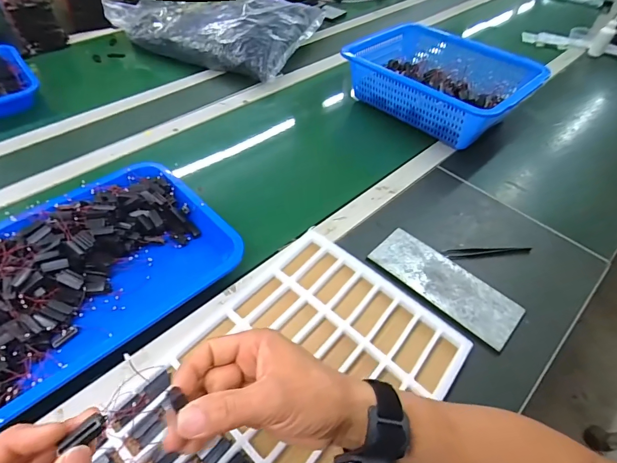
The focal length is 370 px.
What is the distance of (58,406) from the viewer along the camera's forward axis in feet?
1.24

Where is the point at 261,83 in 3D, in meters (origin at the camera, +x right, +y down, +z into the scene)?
(-0.102, -0.323, 0.801)

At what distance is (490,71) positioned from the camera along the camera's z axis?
2.299 ft

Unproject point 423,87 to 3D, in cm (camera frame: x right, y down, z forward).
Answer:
(20.1, -25.1, 64.1)

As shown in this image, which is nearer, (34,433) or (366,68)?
(34,433)

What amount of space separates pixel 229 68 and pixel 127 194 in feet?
1.44

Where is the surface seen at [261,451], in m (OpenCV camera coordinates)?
(-0.044, 0.208, 0.346)

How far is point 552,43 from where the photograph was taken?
0.91m

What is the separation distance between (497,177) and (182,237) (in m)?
1.36

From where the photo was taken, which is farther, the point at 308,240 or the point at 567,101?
the point at 567,101

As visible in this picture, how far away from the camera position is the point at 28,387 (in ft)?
1.21

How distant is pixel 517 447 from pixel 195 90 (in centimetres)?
81.6

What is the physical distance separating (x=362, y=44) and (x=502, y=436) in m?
0.75

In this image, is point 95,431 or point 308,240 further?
point 308,240

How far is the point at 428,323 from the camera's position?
1.438 feet

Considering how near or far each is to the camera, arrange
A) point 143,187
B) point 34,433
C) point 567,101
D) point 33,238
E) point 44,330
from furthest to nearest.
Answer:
1. point 567,101
2. point 143,187
3. point 33,238
4. point 44,330
5. point 34,433

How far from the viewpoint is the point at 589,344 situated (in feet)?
3.98

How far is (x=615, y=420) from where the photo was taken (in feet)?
3.77

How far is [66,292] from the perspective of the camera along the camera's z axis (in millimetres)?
442

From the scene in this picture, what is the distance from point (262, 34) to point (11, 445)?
2.664ft

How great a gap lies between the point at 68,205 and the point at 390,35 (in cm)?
71.3

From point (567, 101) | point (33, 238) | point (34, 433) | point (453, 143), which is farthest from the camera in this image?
point (567, 101)

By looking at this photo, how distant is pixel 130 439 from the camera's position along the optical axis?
1.143 feet
